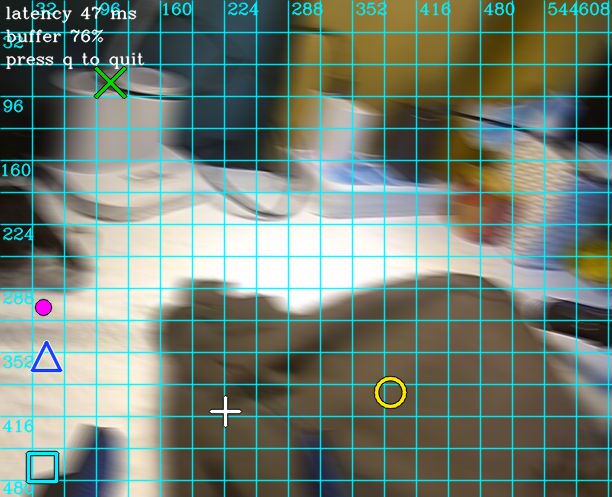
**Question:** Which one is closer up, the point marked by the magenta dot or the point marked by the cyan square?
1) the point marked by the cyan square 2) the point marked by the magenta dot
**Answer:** 1) the point marked by the cyan square

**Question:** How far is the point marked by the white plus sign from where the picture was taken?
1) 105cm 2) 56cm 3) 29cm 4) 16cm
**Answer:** 4) 16cm

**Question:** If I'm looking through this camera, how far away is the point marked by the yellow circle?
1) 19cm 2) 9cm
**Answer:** 1) 19cm

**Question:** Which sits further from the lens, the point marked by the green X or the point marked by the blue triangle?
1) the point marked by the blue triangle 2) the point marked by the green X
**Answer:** 2) the point marked by the green X

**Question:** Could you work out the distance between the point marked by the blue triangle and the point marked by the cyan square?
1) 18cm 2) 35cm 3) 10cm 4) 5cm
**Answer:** 4) 5cm

